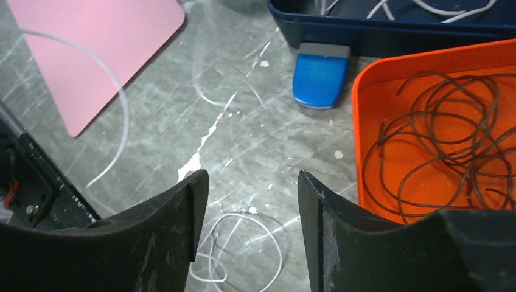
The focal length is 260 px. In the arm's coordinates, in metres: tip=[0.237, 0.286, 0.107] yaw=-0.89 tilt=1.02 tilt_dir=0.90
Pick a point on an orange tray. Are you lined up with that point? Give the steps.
Orange tray: pixel (484, 59)
Spot straight below the gripper: (292, 176)
Error right in the picture ≈ 0.139 m
Error up in the picture ≈ 0.076 m
Picture right, in the arm's axes = (cos(yaw), sin(yaw)) = (cos(-0.89), sin(-0.89)) = (0.629, -0.777)
Picture up, in the arm's axes = (-sin(yaw), cos(yaw)) = (0.777, 0.629)
Move = error right * picture right + error up * picture up = 0.139 * (0.629, -0.777) + 0.076 * (0.777, 0.629) = (0.146, -0.060) m
Goal = tip + move = (0.237, 0.286) + (0.146, -0.060) = (0.383, 0.226) m
Length of the move = sqrt(0.146^2 + (-0.060)^2) = 0.158 m
Lined up (within 0.02 m)? 0.158 >= 0.02, so no
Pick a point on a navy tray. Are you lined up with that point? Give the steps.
Navy tray: pixel (380, 38)
Spot straight below the gripper: (292, 176)
Error right in the picture ≈ 0.076 m
Error up in the picture ≈ 0.098 m
Picture right, in the arm's axes = (cos(yaw), sin(yaw)) = (cos(-0.89), sin(-0.89)) = (0.629, -0.777)
Picture up, in the arm's axes = (-sin(yaw), cos(yaw)) = (0.777, 0.629)
Move = error right * picture right + error up * picture up = 0.076 * (0.629, -0.777) + 0.098 * (0.777, 0.629) = (0.124, 0.003) m
Goal = tip + move = (0.237, 0.286) + (0.124, 0.003) = (0.361, 0.289) m
Length of the move = sqrt(0.124^2 + 0.003^2) = 0.124 m
Lined up (within 0.02 m)? 0.124 >= 0.02, so no
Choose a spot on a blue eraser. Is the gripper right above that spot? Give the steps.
Blue eraser: pixel (323, 59)
Spot straight below the gripper: (292, 176)
Error right in the picture ≈ 0.034 m
Error up in the picture ≈ 0.096 m
Picture right, in the arm's axes = (cos(yaw), sin(yaw)) = (cos(-0.89), sin(-0.89)) = (0.629, -0.777)
Picture up, in the arm's axes = (-sin(yaw), cos(yaw)) = (0.777, 0.629)
Move = error right * picture right + error up * picture up = 0.034 * (0.629, -0.777) + 0.096 * (0.777, 0.629) = (0.096, 0.034) m
Goal = tip + move = (0.237, 0.286) + (0.096, 0.034) = (0.333, 0.320) m
Length of the move = sqrt(0.096^2 + 0.034^2) = 0.102 m
Lined up (within 0.02 m)? 0.102 >= 0.02, so no
